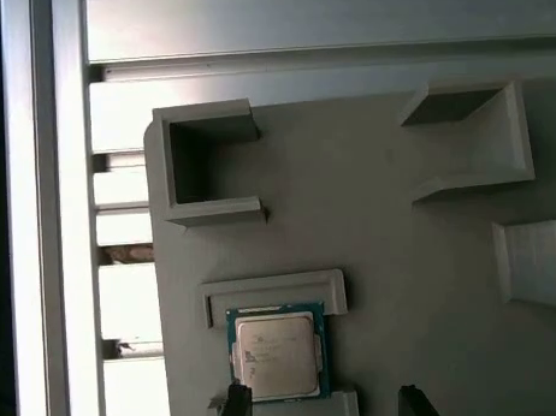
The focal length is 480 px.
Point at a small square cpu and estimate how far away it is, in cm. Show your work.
Position in the image: (278, 360)
Edges: (230, 356), (325, 349)
Size in pixels = sqrt((325 - 230)^2 + (356 - 349)^2) = 95 px
True size: about 3.6 cm
Distance from the camera = focal length * true size / size in pixels = 480 * 3.6 / 95 = 18.2 cm
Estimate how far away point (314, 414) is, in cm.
18.5
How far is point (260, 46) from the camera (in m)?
0.207
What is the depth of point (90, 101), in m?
0.205
